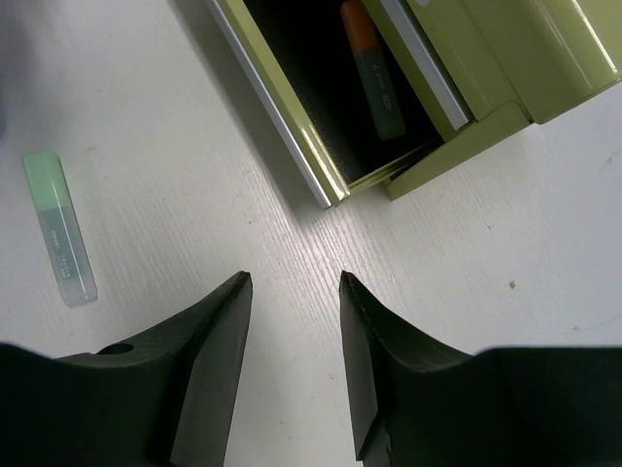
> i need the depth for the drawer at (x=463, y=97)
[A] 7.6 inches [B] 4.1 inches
[A]
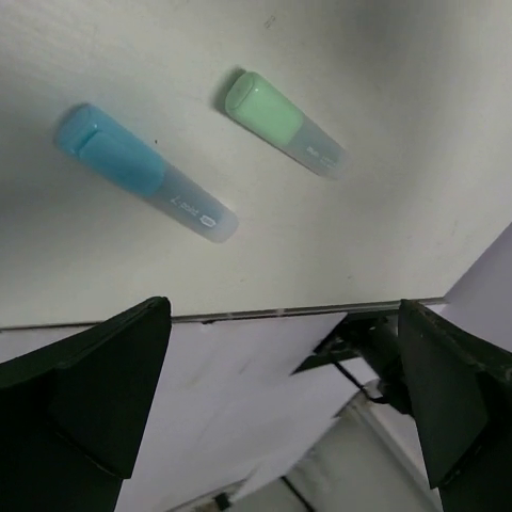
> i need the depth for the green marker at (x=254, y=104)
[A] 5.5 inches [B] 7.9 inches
[B]
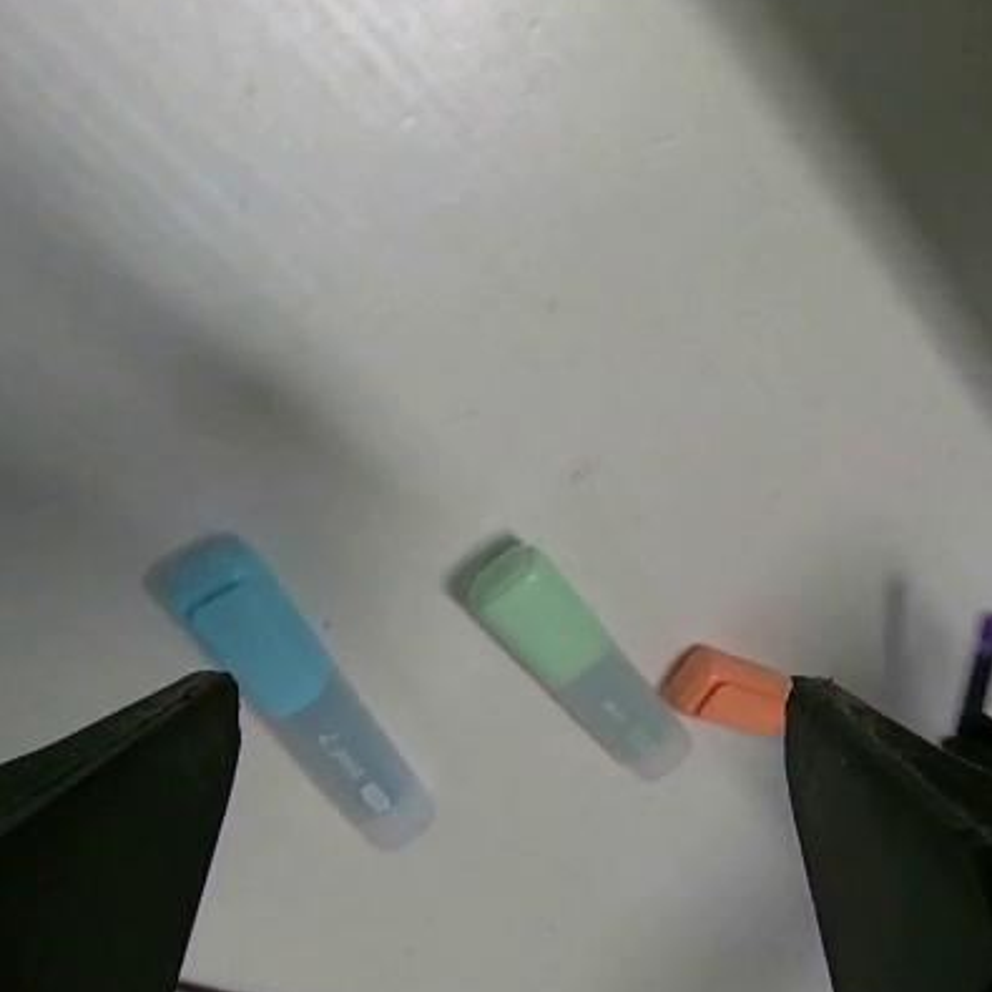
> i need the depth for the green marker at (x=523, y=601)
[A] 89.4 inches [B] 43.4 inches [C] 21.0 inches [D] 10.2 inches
[D]
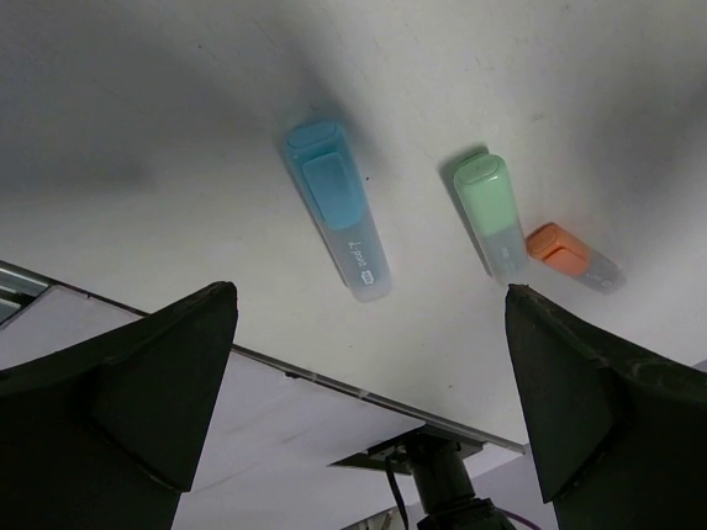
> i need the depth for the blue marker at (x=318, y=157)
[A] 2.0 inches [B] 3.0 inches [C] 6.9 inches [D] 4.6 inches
[C]
